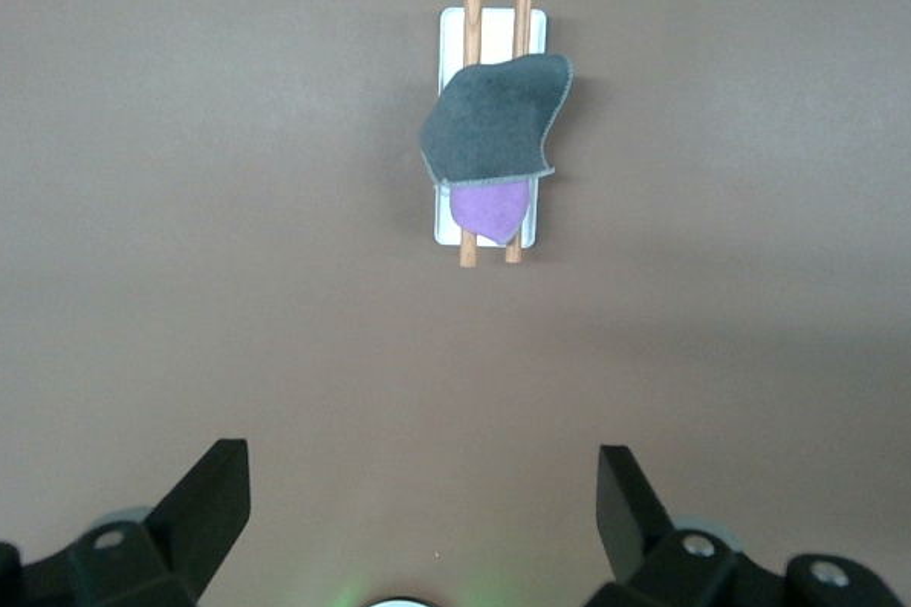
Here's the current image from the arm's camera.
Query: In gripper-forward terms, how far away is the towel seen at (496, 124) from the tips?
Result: about 33.9 cm
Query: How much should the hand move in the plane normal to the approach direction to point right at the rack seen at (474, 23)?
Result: right: 2.0 cm; up: 21.7 cm
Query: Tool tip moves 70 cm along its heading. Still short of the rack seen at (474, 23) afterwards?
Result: no
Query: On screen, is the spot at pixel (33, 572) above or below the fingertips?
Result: below
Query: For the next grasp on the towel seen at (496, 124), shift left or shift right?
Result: right
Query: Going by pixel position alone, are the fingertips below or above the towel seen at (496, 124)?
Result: below
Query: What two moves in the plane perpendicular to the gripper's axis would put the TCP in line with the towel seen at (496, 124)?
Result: right: 3.8 cm; up: 13.8 cm
